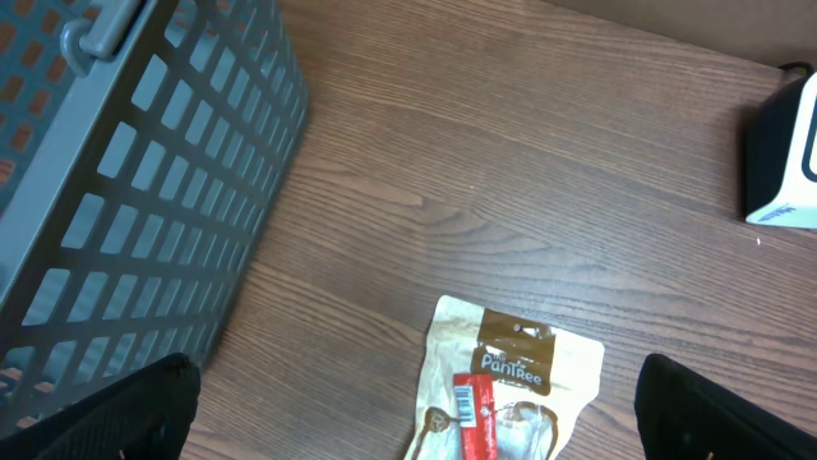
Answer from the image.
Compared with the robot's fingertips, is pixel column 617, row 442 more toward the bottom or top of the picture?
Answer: Pixel column 617, row 442 is nearer the bottom of the picture than the robot's fingertips.
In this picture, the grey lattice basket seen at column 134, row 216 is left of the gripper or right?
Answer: To center on the grey lattice basket seen at column 134, row 216, the arm must translate left.
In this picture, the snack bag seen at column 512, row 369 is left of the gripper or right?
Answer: To center on the snack bag seen at column 512, row 369, the arm must translate right.
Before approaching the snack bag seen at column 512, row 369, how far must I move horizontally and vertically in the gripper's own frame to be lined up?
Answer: The alignment correction needed for the snack bag seen at column 512, row 369 in the gripper frame is 8.9 cm to the right and 19.5 cm down.
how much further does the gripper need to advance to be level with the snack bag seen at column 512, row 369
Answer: The remaining forward travel before the fingers are even with the snack bag seen at column 512, row 369 is 20.0 cm.
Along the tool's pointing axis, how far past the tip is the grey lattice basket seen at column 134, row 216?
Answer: For the fingertips to be even with the grey lattice basket seen at column 134, row 216, the arm must advance 12.6 cm.
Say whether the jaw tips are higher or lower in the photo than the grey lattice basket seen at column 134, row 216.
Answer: In the photo, the jaw tips appear lower than the grey lattice basket seen at column 134, row 216.
